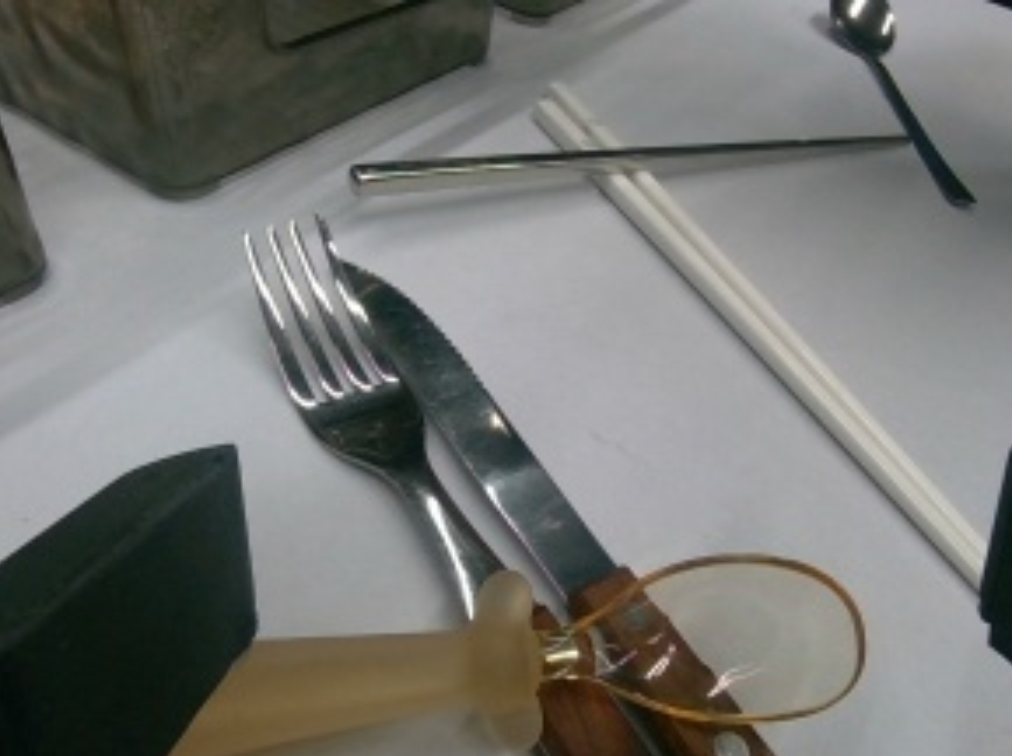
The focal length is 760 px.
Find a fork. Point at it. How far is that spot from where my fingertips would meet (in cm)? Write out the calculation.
Where the fingertips would meet: pixel (611, 471), depth ≈ 11.4 cm
Fork: pixel (351, 400), depth ≈ 16.3 cm
Ahead = object depth - fingertip depth = 16.3 - 11.4 = 4.9 cm
Right of the fingertips ≈ -5.1 cm
Down from the fingertips ≈ -1.2 cm
Total distance = sqrt(ahead^2 + right^2 + down^2) = sqrt(4.9^2 + (-5.1)^2 + (-1.2)^2) = 7.2 cm
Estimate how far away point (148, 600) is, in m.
0.068
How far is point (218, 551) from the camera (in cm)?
7.9
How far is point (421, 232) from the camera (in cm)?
21.4
